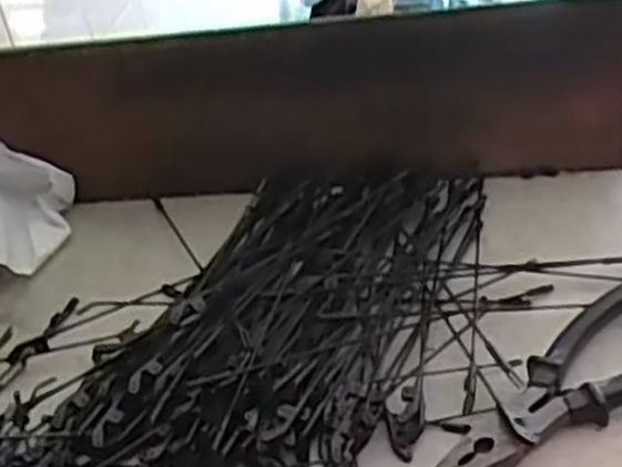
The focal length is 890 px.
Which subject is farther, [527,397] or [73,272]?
[73,272]

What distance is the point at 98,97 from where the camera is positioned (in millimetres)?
563

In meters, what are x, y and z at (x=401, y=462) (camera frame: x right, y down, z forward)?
(0.041, 0.102, 0.396)

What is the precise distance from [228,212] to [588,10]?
0.252 metres

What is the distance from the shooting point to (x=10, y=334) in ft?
1.662

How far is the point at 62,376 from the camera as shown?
474 mm

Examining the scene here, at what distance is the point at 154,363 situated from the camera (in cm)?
43.3

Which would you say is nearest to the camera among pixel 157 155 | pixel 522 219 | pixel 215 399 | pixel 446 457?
pixel 446 457

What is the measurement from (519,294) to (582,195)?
0.321 ft

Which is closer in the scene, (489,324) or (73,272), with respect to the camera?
(489,324)

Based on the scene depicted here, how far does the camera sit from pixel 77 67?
55.3cm

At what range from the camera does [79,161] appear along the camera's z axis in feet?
1.991

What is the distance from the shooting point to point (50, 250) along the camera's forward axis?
0.557 m

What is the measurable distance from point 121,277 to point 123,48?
137 mm

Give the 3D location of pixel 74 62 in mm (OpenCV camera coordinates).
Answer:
(-145, -105, 551)

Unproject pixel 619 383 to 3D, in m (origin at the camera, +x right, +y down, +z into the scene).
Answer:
(0.139, 0.068, 0.397)

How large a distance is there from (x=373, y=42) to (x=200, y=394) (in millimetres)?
247

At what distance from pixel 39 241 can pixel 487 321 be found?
11.18 inches

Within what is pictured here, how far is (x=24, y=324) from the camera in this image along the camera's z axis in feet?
1.701

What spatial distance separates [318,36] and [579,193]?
0.607ft

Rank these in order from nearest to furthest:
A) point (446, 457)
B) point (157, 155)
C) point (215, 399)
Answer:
1. point (446, 457)
2. point (215, 399)
3. point (157, 155)

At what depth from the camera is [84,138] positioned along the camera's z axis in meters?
0.591

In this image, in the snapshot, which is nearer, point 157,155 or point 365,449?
point 365,449
